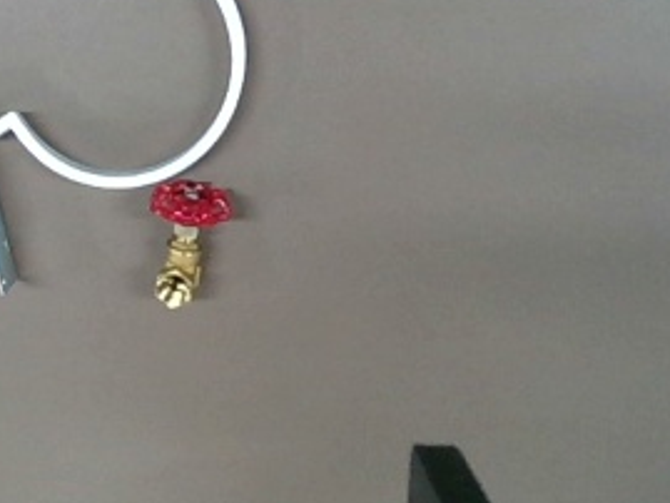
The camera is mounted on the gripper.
Along the viewing direction, how far away is point 265,73?
A) 0.164 m
B) 1.178 m
C) 0.316 m
D) 0.611 m
-> D) 0.611 m
How far does point 95,257 lie from the point of view of this shot?
A) 1.292 m
B) 0.311 m
C) 0.634 m
D) 0.153 m
-> C) 0.634 m
How far into the scene is point 260,103, counting from the camera?
A) 0.615 m
B) 1.088 m
-> A) 0.615 m
Work out how far point 285,75 is from the camera's viewpoint.
A) 1.078 m
B) 0.612 m
-> B) 0.612 m
how far away is point 352,339 from the camera in this shot
A) 1.168 m
B) 0.374 m
C) 0.661 m
D) 0.212 m
-> C) 0.661 m
What's the as-the-crow-flies distance from point 265,73 to point 439,312?
A) 0.360 m
B) 0.194 m
C) 0.667 m
-> B) 0.194 m
